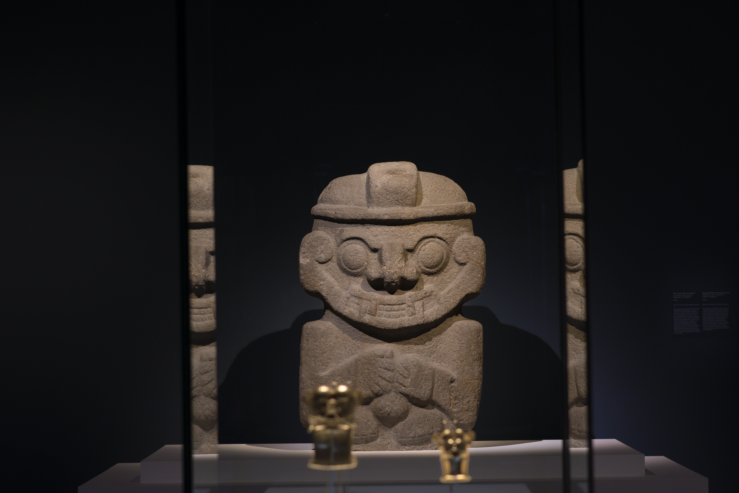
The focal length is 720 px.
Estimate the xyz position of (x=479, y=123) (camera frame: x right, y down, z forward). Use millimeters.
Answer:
(403, -450, 2629)

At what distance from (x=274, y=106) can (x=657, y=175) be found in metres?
2.43

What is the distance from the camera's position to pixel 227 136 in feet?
7.20

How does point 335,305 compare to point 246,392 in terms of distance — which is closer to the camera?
point 246,392

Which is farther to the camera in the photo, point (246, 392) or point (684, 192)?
point (684, 192)

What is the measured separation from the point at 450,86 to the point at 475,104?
12 cm

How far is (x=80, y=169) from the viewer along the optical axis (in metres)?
4.04

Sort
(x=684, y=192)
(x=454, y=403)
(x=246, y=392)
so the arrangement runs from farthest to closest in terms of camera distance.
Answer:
(x=684, y=192), (x=454, y=403), (x=246, y=392)

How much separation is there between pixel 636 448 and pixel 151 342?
2774mm

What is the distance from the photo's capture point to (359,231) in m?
3.25

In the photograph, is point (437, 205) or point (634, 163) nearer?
point (437, 205)

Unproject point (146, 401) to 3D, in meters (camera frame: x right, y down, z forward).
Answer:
(-1.26, 0.87, 4.04)

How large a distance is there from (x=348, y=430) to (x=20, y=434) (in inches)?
110

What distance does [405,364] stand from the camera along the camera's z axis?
10.4ft

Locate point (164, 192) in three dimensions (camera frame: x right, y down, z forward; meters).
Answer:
(-1.17, -0.31, 4.07)

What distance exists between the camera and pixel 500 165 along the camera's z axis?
264cm

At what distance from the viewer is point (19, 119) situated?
401cm

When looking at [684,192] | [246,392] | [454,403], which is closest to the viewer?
[246,392]

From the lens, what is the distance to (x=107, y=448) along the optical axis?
159 inches

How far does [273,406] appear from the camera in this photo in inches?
101

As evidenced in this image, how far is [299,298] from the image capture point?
11.1 ft

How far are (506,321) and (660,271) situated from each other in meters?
1.48

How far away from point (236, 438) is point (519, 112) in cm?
142
